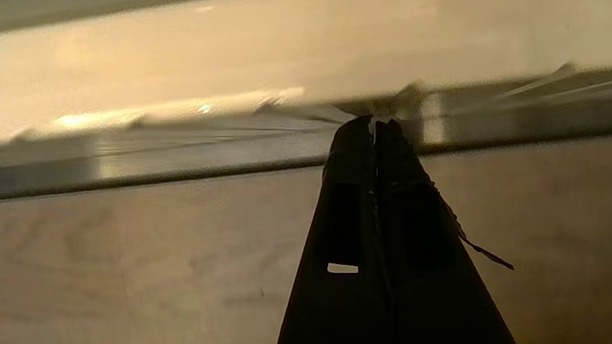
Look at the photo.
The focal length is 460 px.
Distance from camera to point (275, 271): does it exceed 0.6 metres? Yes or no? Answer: No
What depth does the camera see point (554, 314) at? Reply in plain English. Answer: Relative to the camera, point (554, 314) sits at a depth of 0.465 metres.
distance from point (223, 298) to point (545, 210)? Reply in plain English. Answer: Straight-line distance, point (223, 298) to point (545, 210): 0.357 metres.
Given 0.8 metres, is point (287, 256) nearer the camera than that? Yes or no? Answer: Yes
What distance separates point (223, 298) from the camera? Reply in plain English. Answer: The depth of point (223, 298) is 0.521 metres.
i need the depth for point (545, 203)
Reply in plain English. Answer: The camera is separated from point (545, 203) by 0.459 metres.
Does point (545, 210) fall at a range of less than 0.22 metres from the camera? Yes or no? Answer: No
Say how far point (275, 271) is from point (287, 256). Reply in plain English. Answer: A straight line from point (275, 271) to point (287, 256) would be 0.023 metres long.
